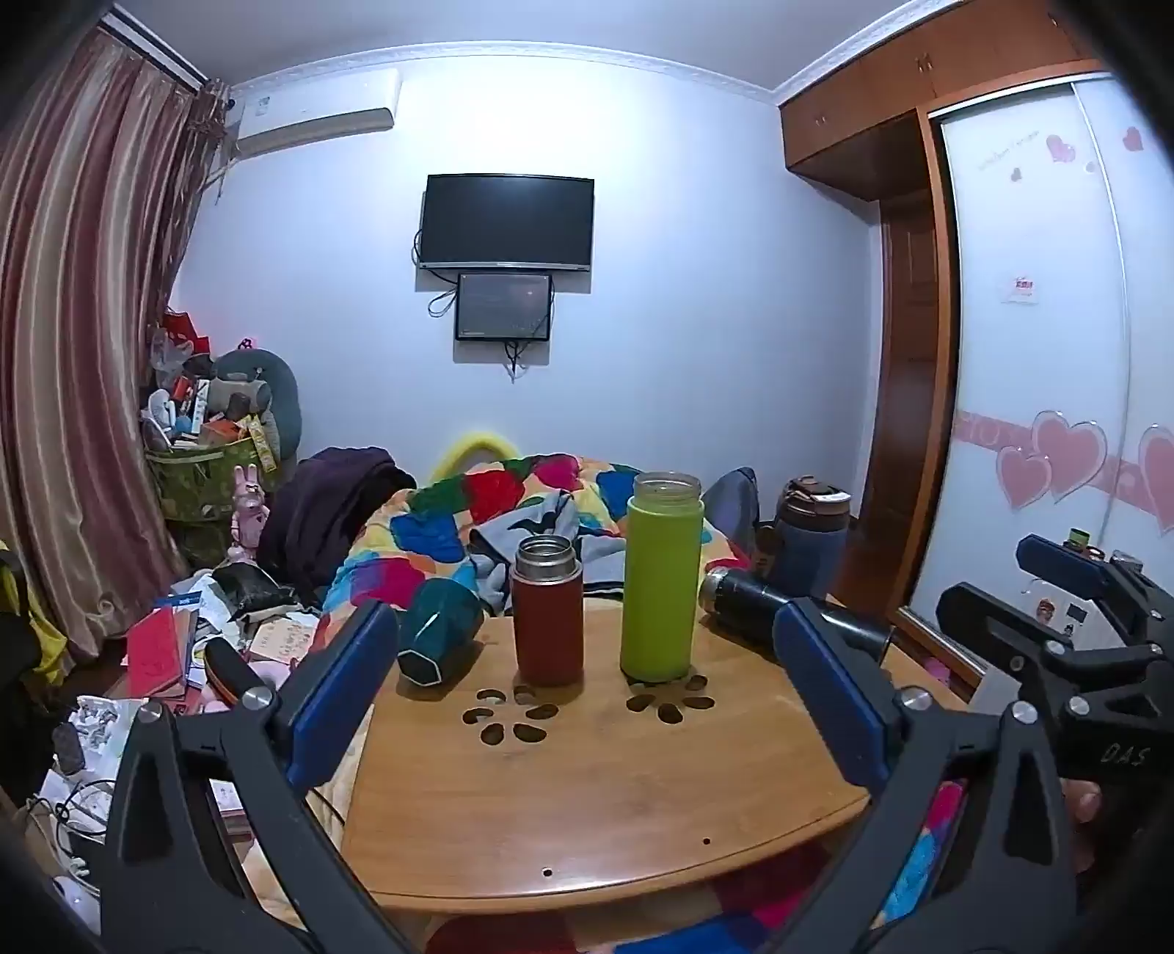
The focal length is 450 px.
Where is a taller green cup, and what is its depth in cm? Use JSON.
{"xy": [666, 514], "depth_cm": 34.0}
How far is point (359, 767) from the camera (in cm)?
25.2
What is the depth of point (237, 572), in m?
0.69
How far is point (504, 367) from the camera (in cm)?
193.1
